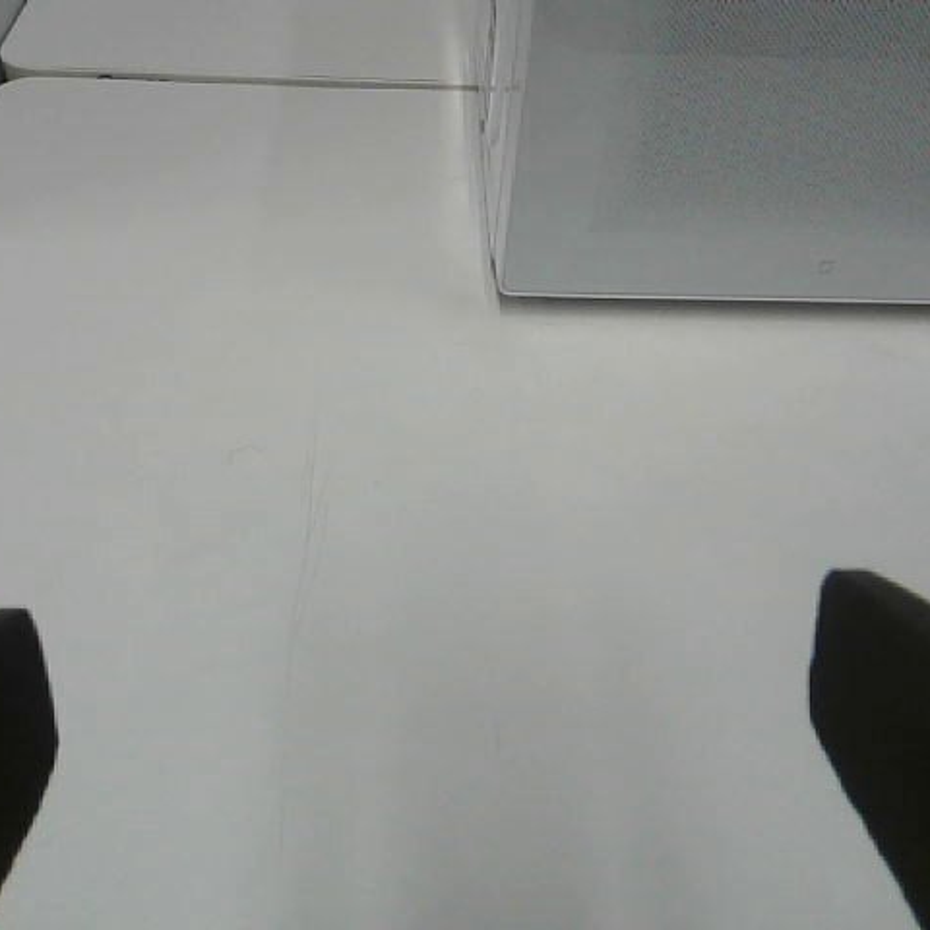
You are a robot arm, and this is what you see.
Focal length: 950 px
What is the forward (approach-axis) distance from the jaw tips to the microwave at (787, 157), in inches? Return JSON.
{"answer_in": 14.6}
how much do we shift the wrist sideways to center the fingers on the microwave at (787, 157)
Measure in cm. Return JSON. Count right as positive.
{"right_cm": 17.4}
